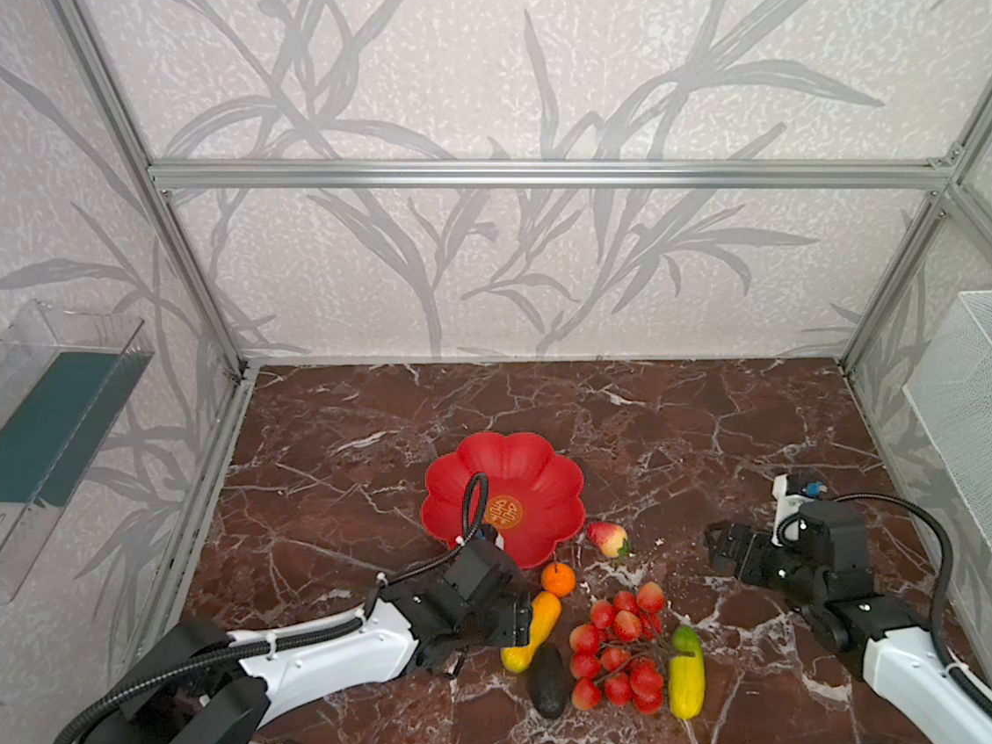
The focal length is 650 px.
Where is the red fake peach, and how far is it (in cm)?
(612, 539), 94.9 cm
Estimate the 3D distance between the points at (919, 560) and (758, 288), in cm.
51.8
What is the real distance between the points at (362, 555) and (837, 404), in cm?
87.7
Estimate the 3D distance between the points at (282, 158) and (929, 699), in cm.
101.4
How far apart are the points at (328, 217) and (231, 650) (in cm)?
75.7
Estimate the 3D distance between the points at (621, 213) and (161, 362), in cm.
78.3
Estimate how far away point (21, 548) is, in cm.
61.0
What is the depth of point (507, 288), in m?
1.16
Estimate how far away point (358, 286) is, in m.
1.15
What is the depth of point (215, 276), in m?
1.12
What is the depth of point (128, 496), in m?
0.95
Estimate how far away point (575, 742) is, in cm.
81.5
